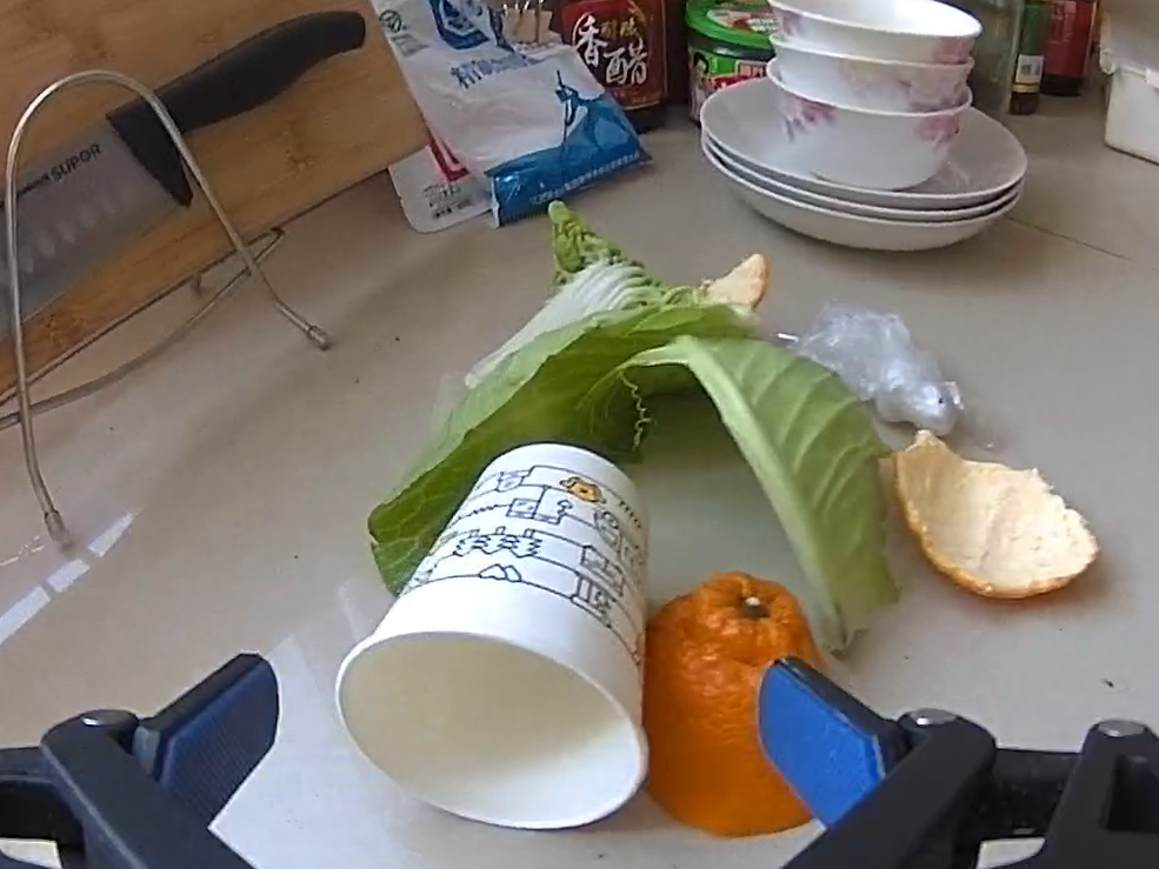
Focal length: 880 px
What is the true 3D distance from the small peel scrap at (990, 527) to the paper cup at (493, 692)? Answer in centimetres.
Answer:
18.0
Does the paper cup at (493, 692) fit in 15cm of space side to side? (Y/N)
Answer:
Y
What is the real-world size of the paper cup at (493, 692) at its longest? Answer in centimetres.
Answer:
9.4
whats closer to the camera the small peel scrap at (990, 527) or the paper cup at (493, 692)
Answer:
paper cup
